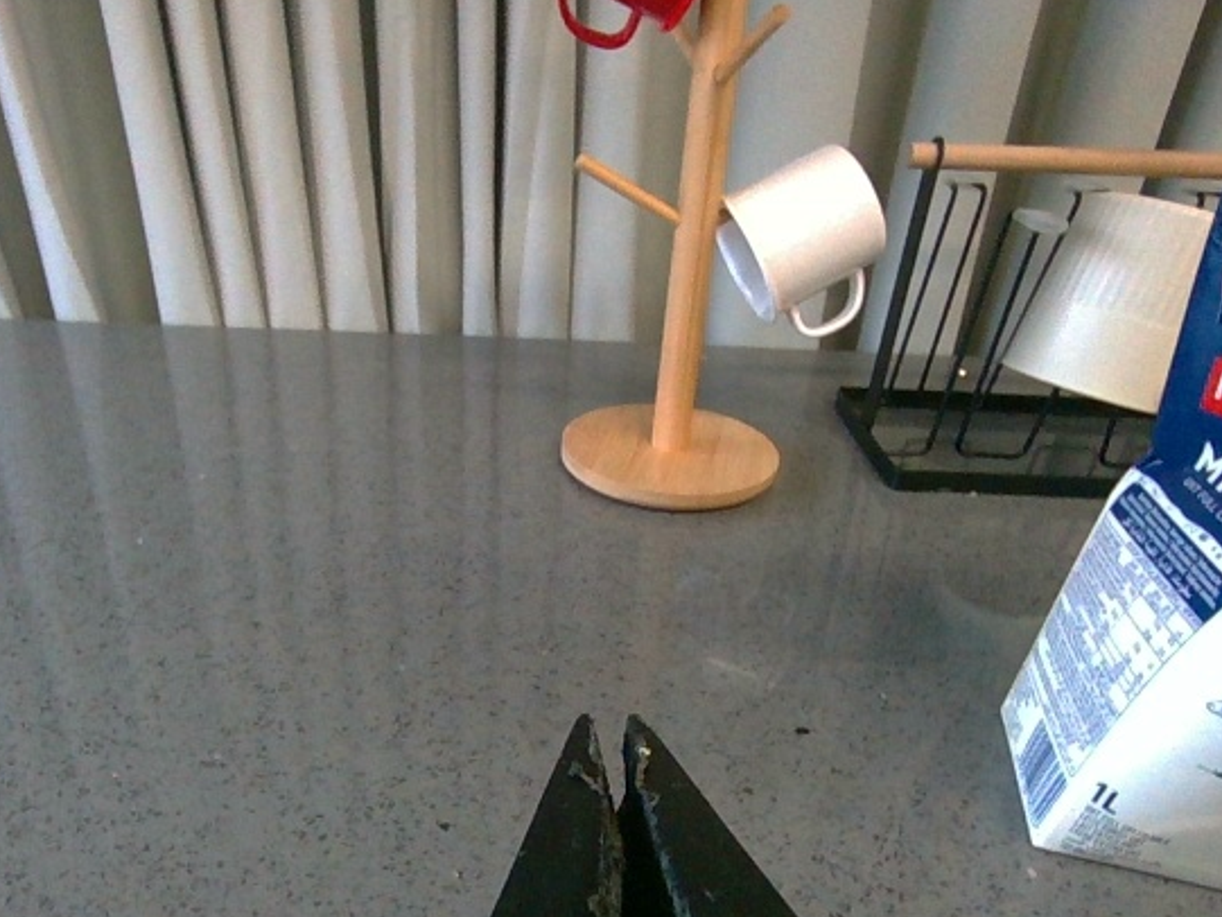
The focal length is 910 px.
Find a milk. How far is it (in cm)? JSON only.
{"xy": [1144, 662], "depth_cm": 25.9}
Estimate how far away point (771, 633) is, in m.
0.395
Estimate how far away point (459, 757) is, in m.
0.322
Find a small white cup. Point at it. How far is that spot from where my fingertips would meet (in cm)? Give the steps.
Where the fingertips would meet: pixel (590, 731), depth ~ 10.2 cm
Small white cup: pixel (800, 233), depth ~ 45.0 cm
Forward = object depth - fingertip depth = 45.0 - 10.2 = 34.8 cm
Right of the fingertips ~ 13.6 cm
Down from the fingertips ~ -17.6 cm
Straight-line distance = sqrt(forward**2 + right**2 + down**2) = sqrt(34.8**2 + 13.6**2 + (-17.6)**2) = 41.3 cm
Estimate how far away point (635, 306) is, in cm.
73.4
